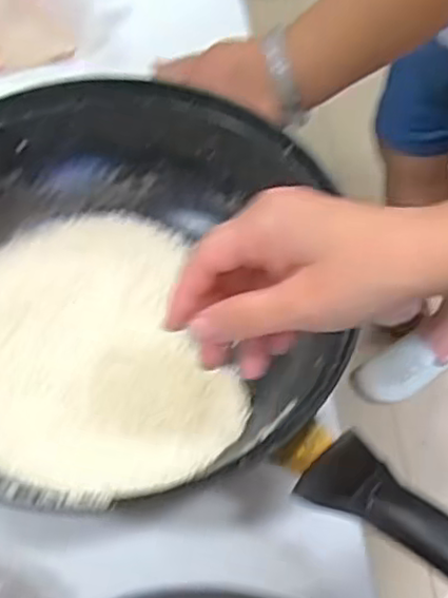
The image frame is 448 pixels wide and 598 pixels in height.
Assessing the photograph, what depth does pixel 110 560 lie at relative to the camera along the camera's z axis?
1.417ft

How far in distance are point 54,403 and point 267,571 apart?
0.181m

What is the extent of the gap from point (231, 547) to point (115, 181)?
30.6cm

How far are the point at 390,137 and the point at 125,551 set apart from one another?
854 mm

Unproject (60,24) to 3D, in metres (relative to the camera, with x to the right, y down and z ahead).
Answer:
(-0.150, -0.248, 0.694)

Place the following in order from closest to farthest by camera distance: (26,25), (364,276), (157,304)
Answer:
(364,276)
(157,304)
(26,25)

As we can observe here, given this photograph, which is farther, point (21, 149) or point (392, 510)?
point (21, 149)

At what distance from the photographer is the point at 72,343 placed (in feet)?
1.655

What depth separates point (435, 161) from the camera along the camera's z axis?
1142 mm

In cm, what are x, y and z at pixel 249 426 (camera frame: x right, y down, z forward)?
(1.8, 8.8, 47.2)

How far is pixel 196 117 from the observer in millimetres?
550

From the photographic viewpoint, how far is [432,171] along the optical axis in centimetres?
115.4

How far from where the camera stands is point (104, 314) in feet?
1.708

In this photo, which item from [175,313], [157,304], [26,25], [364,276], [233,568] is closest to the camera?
[364,276]

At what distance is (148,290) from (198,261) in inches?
8.35

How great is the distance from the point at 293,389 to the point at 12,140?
0.924 ft

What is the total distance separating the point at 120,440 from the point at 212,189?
0.726 feet

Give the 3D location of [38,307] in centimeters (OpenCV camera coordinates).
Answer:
(-13.4, 0.8, 51.8)

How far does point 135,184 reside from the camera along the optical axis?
586 mm

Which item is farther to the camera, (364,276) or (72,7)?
(72,7)

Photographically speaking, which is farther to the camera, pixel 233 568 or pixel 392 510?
pixel 233 568

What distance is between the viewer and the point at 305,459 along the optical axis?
0.399 metres

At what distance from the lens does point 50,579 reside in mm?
425
